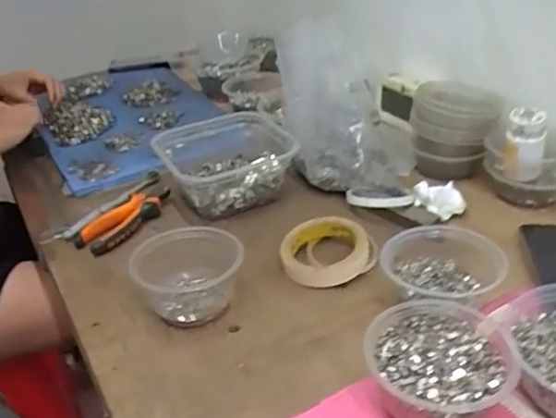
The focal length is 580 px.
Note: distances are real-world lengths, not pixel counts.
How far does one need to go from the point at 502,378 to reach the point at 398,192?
0.340m

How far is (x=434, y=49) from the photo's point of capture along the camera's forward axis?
0.946 meters

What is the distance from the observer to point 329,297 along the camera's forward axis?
0.619 m

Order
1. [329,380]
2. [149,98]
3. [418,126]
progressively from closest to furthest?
[329,380] → [418,126] → [149,98]

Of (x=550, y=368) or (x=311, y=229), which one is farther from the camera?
(x=311, y=229)

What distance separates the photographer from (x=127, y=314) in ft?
2.044

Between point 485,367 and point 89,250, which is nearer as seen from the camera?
point 485,367

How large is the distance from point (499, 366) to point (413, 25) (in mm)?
603

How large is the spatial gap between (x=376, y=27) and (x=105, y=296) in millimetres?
533

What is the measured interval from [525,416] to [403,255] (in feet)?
0.657

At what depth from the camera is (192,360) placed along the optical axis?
1.831ft

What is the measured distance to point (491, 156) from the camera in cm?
75.3

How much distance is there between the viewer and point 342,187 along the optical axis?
0.777 metres

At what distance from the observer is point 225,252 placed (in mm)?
616

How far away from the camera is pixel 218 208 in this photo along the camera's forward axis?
0.749m

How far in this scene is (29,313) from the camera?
0.903m

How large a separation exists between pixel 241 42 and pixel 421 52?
396mm

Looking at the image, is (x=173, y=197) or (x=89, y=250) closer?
(x=89, y=250)

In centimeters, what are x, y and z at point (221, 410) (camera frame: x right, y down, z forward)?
(-5.0, 17.8, 51.3)

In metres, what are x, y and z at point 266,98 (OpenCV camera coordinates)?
(-0.019, -0.184, 0.965)

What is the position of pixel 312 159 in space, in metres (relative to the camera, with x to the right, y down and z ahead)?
(0.047, -0.067, 0.791)

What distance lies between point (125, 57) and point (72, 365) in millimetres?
805

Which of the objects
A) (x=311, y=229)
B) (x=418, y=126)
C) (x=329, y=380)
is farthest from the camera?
(x=418, y=126)
